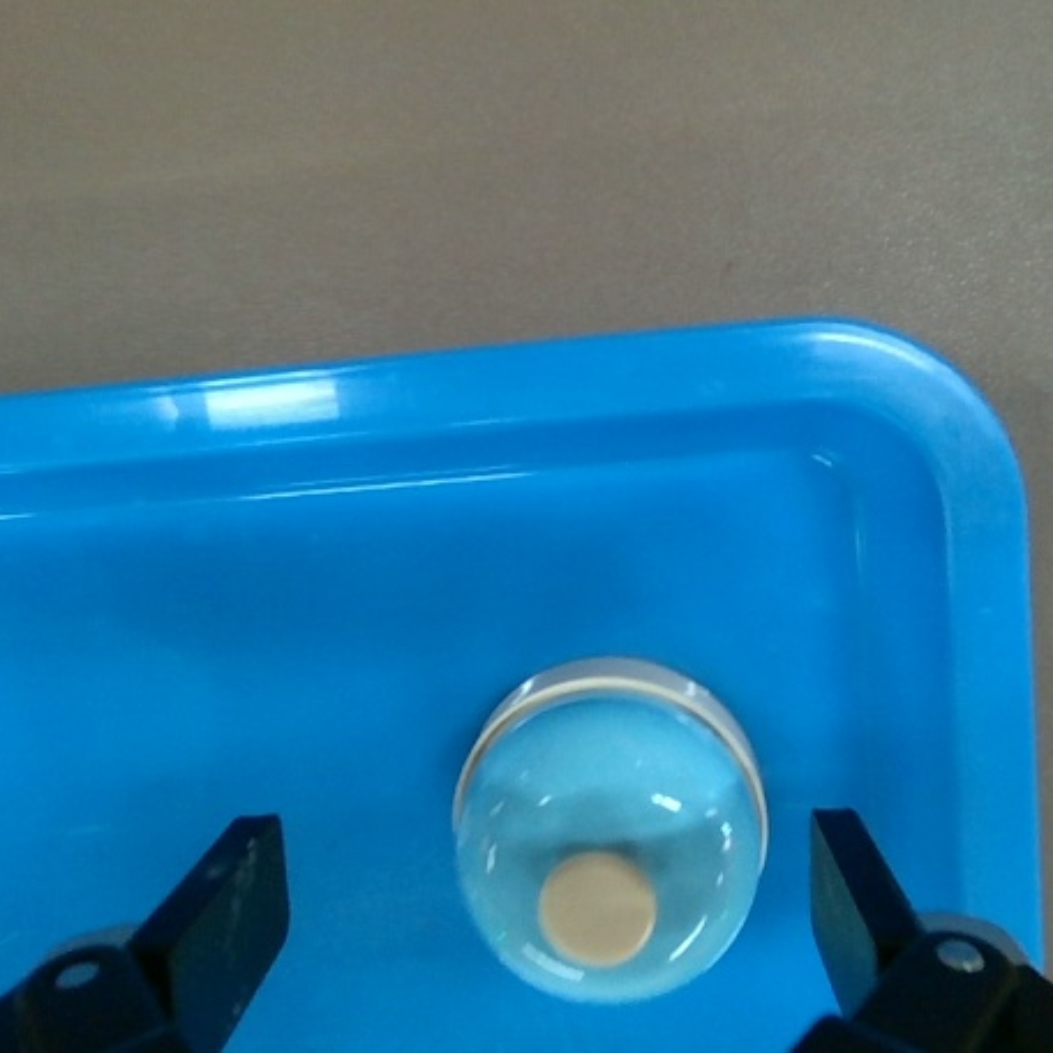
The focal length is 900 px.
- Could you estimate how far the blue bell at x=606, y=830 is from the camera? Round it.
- Maybe 0.15 m.
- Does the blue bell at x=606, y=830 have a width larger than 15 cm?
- no
